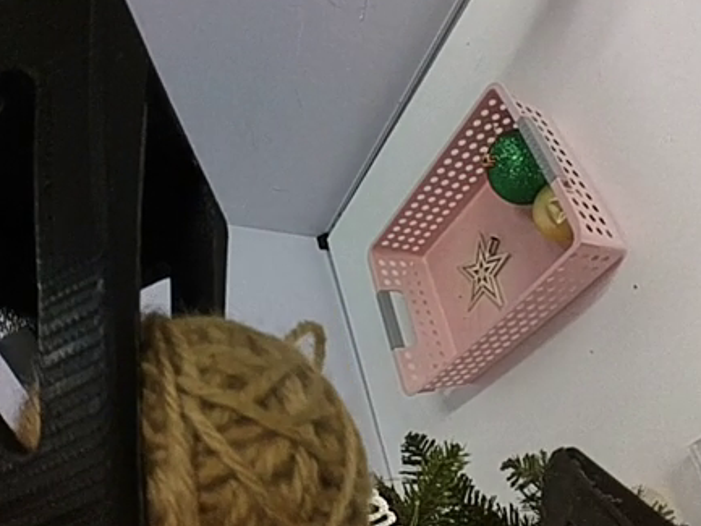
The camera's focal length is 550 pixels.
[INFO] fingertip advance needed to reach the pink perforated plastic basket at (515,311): 12.9in
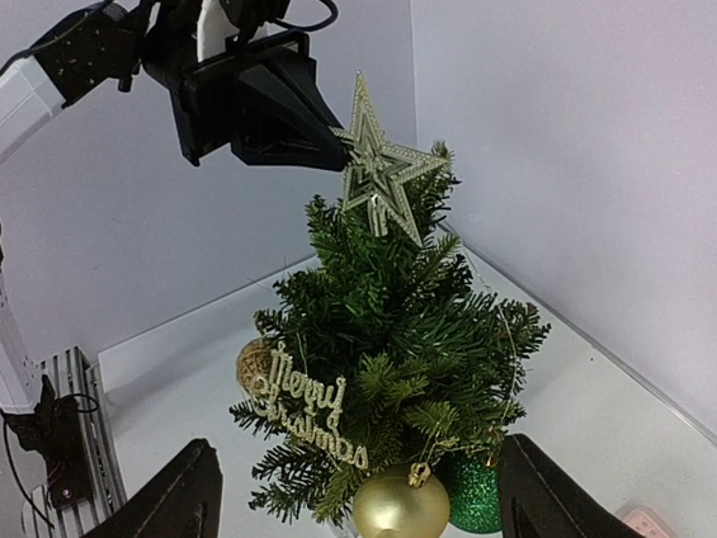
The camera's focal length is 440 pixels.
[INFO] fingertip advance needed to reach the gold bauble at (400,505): 2.4in
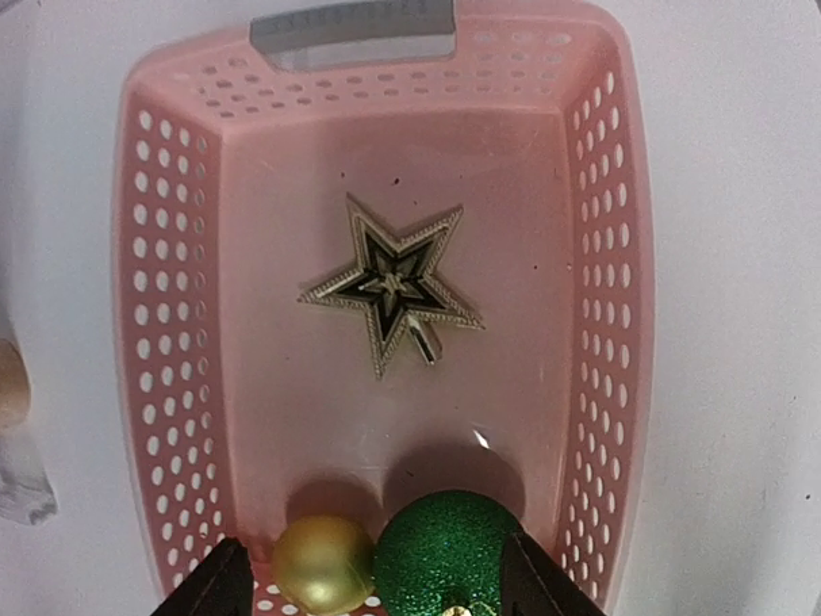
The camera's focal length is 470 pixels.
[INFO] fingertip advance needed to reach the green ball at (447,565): 2.1in
